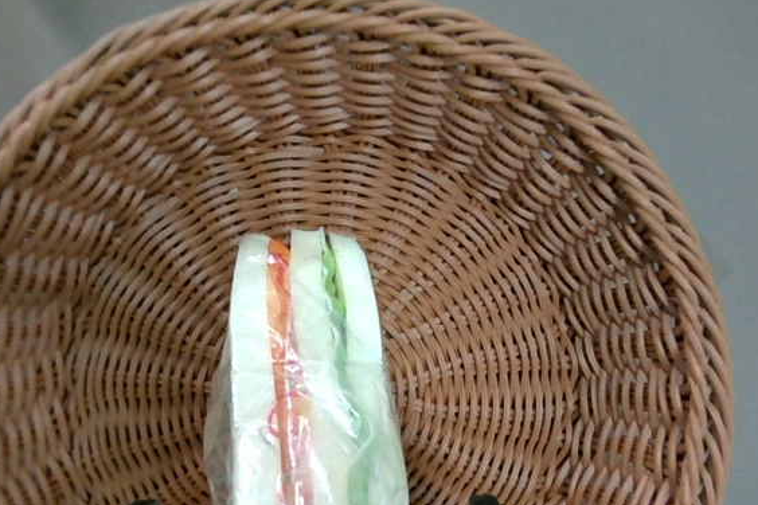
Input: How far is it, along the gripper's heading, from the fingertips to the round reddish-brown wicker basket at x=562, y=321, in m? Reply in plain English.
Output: The fingertips would draw level with the round reddish-brown wicker basket at x=562, y=321 after a forward move of 0.067 m.
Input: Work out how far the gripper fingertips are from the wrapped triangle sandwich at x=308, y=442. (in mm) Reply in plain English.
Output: From the fingertips, the distance to the wrapped triangle sandwich at x=308, y=442 comes to 26 mm.
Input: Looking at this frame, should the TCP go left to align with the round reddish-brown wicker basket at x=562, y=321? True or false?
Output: False.
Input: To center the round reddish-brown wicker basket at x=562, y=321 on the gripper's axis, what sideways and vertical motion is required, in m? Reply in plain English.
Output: The sideways and vertical offset from the gripper's axis to the round reddish-brown wicker basket at x=562, y=321 is 0.104 m right and 0.039 m up.
